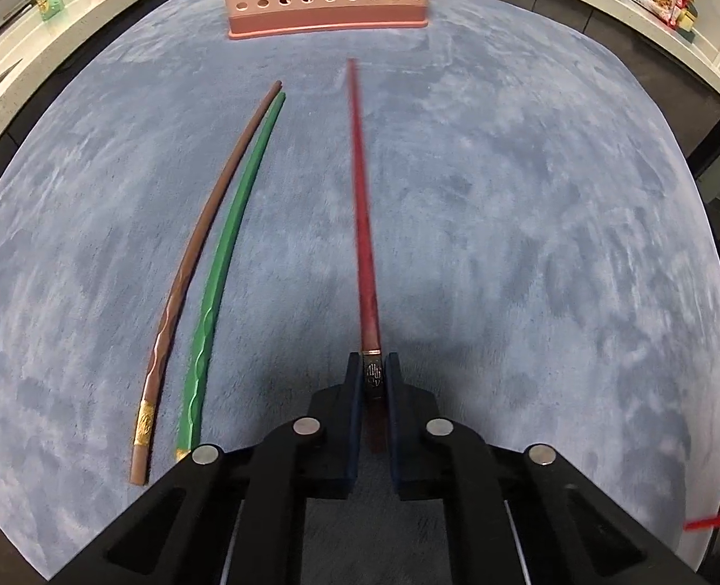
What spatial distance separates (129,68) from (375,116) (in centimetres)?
26.1

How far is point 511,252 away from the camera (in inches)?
5.75

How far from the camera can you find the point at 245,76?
190mm

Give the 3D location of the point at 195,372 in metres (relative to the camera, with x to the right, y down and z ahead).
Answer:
(-0.066, 0.032, 0.119)

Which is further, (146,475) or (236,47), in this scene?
(236,47)

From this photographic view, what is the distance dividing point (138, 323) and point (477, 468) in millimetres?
145

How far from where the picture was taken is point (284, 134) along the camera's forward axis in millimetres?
168

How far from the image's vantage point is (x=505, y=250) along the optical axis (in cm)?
14.6

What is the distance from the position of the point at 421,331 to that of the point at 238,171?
0.395 feet

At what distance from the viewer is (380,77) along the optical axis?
0.190 meters

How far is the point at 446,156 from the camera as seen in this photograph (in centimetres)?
16.5

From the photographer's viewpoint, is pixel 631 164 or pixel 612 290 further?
pixel 631 164

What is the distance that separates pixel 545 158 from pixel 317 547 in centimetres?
23.6

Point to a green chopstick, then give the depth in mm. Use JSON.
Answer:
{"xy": [222, 260], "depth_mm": 137}

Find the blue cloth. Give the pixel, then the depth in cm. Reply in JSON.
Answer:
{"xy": [534, 249], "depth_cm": 14.7}

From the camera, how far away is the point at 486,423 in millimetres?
120

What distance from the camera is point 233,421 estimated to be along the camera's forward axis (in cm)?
11.7

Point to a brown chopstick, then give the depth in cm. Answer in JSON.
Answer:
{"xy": [185, 271], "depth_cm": 13.4}

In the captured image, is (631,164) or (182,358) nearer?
(182,358)

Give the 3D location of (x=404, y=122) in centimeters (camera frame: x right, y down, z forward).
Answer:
(2.5, -9.9, 17.4)

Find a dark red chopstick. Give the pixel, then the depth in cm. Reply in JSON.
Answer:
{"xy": [362, 227], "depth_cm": 14.8}
